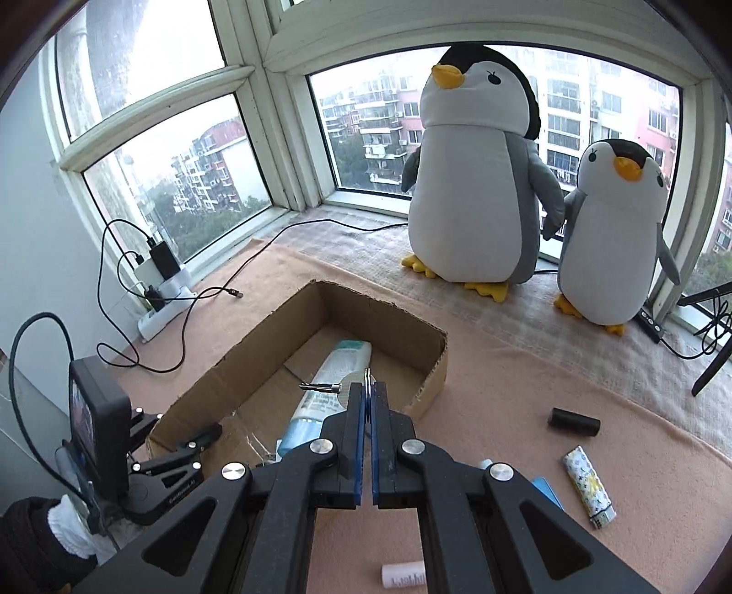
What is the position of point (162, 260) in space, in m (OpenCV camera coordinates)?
(-0.370, -0.103, 0.404)

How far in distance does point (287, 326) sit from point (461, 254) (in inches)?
8.41

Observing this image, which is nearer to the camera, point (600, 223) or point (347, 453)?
point (347, 453)

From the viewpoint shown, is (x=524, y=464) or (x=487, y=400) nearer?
(x=524, y=464)

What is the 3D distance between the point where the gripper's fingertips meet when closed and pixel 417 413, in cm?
9.8

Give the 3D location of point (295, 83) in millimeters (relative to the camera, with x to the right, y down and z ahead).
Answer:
(-146, -471, 409)

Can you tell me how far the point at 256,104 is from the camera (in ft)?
1.416

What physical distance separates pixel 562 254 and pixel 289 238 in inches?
18.66

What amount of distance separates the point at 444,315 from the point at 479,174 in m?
0.163

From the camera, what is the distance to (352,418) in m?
0.095

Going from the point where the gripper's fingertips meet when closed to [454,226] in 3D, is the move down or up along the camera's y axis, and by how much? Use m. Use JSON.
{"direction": "up", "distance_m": 0.139}

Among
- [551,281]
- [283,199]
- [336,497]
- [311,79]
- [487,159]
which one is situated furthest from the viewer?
[283,199]

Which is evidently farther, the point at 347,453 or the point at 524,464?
the point at 524,464

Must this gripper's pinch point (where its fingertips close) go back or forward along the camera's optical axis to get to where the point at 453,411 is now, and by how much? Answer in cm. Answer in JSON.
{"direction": "forward", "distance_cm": 10.7}

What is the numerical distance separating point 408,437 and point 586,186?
29.0 centimetres

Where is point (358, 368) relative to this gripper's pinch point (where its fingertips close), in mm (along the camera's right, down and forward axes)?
(-9, 9, 118)

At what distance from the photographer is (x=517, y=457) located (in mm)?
193

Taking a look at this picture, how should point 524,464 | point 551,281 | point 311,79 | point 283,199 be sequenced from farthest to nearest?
point 283,199 → point 311,79 → point 551,281 → point 524,464

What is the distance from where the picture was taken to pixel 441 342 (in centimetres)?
22.3

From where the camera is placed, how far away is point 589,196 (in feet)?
0.648

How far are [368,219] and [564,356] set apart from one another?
414mm

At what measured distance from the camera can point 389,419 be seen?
3.67 inches

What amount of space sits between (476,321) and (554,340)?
0.095 metres

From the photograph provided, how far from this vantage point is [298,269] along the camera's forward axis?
0.438m

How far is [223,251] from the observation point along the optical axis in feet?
1.758

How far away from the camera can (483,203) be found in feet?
0.865

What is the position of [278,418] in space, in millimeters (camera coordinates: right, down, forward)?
(-88, 100, 259)
